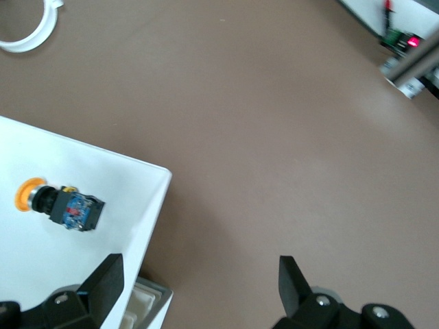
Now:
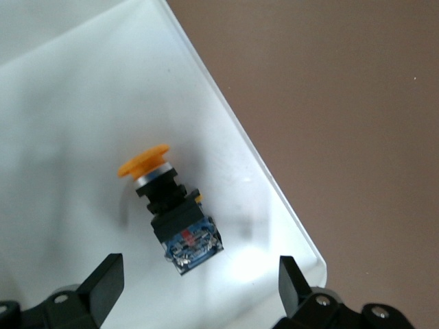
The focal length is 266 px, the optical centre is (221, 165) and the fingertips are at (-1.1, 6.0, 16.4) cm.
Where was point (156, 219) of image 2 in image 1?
[49, 215]
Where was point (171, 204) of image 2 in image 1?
[52, 202]
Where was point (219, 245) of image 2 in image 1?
[99, 202]
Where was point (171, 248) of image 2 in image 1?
[67, 222]
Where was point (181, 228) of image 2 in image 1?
[63, 208]
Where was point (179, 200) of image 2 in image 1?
[55, 197]
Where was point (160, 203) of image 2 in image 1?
[46, 205]
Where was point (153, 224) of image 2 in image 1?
[50, 218]
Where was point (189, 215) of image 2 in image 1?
[63, 200]
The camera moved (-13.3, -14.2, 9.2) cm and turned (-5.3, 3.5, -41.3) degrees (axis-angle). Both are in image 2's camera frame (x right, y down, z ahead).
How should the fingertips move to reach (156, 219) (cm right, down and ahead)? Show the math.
Match in image 1: (49, 215)
Lens distortion: small
With the camera's turn undone = (49, 215) rotated by (5.3, -3.5, 41.3) degrees = (44, 56)
Disparity in y = 56 − 219 = -163 px
Pixels from centre = 56 − 165 = -109 px
Depth = (focal length × move down − pixels from centre × move ahead) ÷ disparity = (266 × (-14.2) − (-109) × 9.2) ÷ (-163) = (-3777.2 − (-1002.8)) ÷ (-163) = -2774.4 ÷ (-163) = 17.0 cm
Right of the camera = (x − centre x) × depth ÷ focal length = (156 − 221) × 17.0 ÷ 266 = -4.2 cm
Down from the camera = (y − centre y) × depth ÷ focal length = (219 − 165) × 17.0 ÷ 266 = 3.5 cm
Offset = (right, down, depth) − fingertips = (-4.2, 3.5, 17.0) − (-1.1, 6.0, 16.4) = (-3.1, -2.5, 0.6) cm
Is that point where the fingertips would close? no
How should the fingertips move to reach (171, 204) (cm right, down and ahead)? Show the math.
Match in image 1: (52, 202)
Lens distortion: small
With the camera's turn undone = (52, 202) rotated by (5.3, -3.5, 41.3) degrees = (55, 48)
Disparity in y = 48 − 204 = -156 px
Pixels from centre = 48 − 165 = -117 px
Depth = (focal length × move down − pixels from centre × move ahead) ÷ disparity = (266 × (-14.2) − (-117) × 9.2) ÷ (-156) = (-3777.2 − (-1076.4)) ÷ (-156) = -2700.8 ÷ (-156) = 17.3 cm
Right of the camera = (x − centre x) × depth ÷ focal length = (171 − 221) × 17.3 ÷ 266 = -3.3 cm
Down from the camera = (y − centre y) × depth ÷ focal length = (204 − 165) × 17.3 ÷ 266 = 2.5 cm
Offset = (right, down, depth) − fingertips = (-3.3, 2.5, 17.3) − (-1.1, 6.0, 16.4) = (-2.2, -3.5, 0.9) cm
Is that point where the fingertips would close? no
